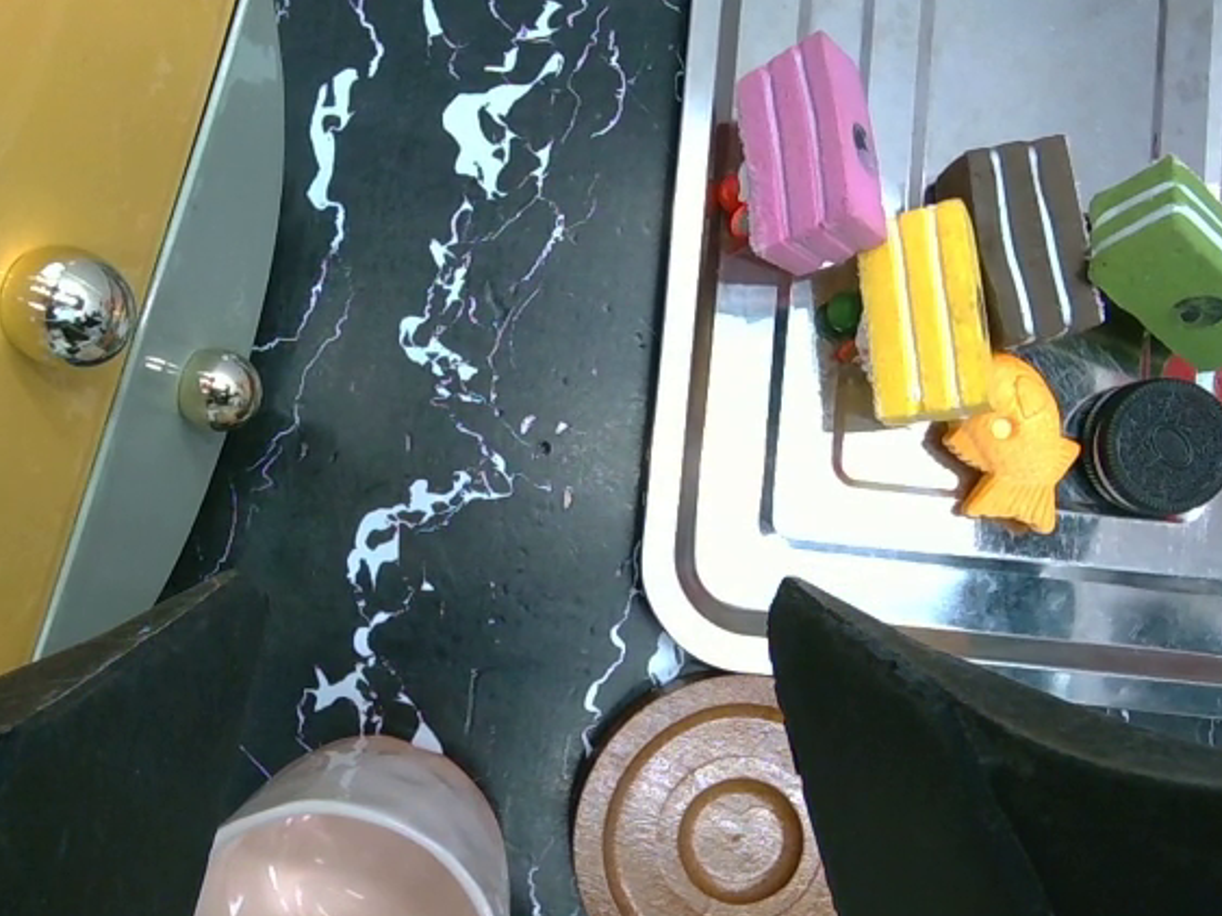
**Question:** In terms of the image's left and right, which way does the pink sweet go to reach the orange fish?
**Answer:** right

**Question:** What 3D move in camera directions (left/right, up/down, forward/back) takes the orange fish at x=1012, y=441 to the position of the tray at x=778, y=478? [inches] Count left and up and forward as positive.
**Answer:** (2.9, -0.5, 0.6)

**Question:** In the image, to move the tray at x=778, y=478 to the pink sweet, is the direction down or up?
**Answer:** up

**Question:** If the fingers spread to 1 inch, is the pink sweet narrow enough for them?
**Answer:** No

